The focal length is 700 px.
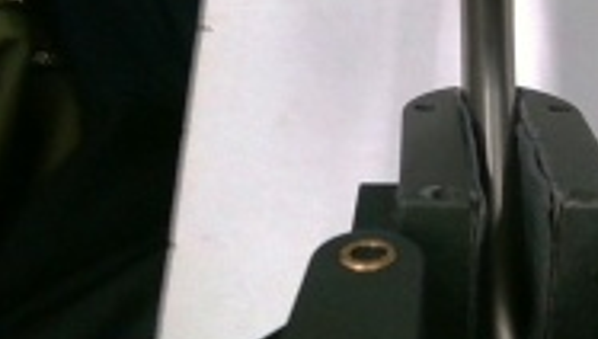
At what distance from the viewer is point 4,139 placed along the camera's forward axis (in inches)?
10.17

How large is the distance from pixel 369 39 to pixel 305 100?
20 millimetres

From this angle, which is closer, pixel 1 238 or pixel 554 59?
pixel 554 59

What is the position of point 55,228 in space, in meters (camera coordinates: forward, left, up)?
(0.273, 0.086, -0.020)

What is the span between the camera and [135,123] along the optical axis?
0.915ft

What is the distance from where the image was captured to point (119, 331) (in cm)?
26.3

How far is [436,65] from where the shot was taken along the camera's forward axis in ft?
0.49

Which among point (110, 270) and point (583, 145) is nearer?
point (583, 145)

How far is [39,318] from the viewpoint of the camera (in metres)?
0.26

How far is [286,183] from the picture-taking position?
15.5cm

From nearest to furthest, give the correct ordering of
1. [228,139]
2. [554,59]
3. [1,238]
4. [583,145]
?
[583,145]
[554,59]
[228,139]
[1,238]

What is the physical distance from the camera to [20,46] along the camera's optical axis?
0.25m

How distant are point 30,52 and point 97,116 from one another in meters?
0.03

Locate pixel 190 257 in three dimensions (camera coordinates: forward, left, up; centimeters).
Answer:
(15.9, 2.2, -1.8)

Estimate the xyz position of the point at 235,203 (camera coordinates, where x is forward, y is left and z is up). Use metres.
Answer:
(0.158, 0.013, -0.007)

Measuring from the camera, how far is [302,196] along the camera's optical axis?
153mm

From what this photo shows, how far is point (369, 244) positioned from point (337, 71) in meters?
0.09

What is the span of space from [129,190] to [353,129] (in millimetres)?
147

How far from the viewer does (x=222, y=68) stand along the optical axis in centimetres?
16.5

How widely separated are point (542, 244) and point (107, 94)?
231 mm

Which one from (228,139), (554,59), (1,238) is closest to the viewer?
(554,59)

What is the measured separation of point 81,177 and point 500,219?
0.717 feet

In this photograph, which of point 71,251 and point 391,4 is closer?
point 391,4
